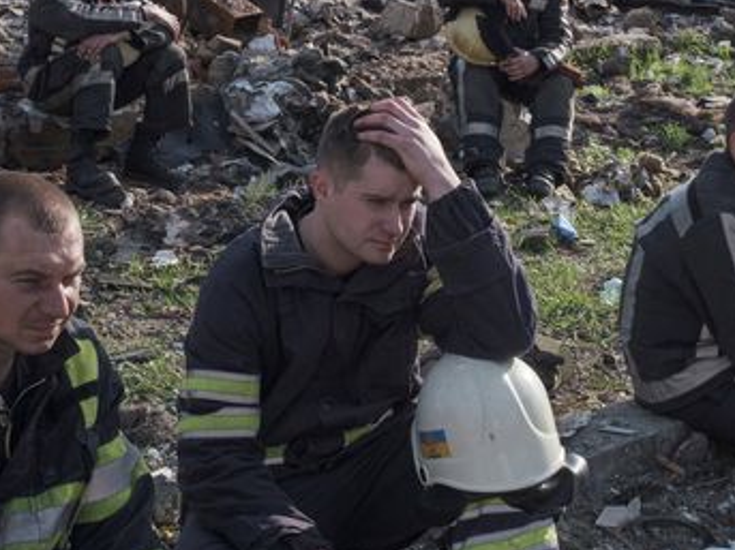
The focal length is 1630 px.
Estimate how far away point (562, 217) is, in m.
8.31
